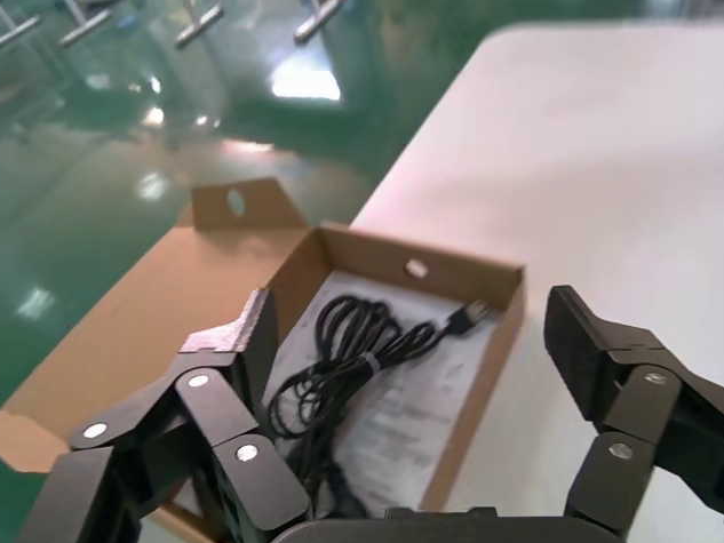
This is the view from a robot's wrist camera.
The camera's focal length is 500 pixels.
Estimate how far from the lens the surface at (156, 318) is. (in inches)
I'd estimate 17 in.
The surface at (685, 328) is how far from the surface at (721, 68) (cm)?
~35 cm
